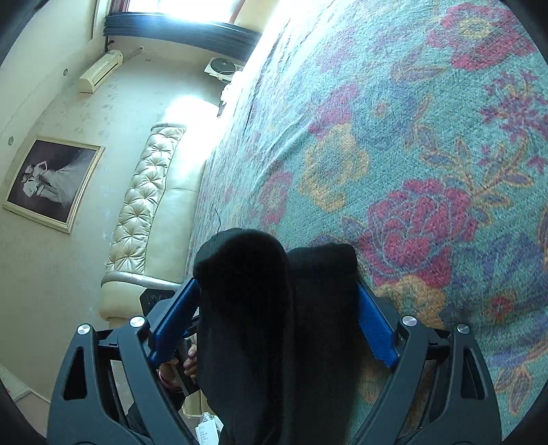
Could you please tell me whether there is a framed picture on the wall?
Yes, there is.
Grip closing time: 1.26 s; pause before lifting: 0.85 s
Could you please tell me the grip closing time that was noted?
The noted grip closing time is 1.26 s.
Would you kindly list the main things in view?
Floral bedspread, dark fabric item, tufted headboard, framed picture, gripper fingers
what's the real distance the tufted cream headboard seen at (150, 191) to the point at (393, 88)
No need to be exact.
Around 61 inches.
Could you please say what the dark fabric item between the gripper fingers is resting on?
The dark fabric item is resting on the patterned bedspread.
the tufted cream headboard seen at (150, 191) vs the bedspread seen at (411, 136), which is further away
The tufted cream headboard.
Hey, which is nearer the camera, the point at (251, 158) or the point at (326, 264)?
The point at (326, 264).
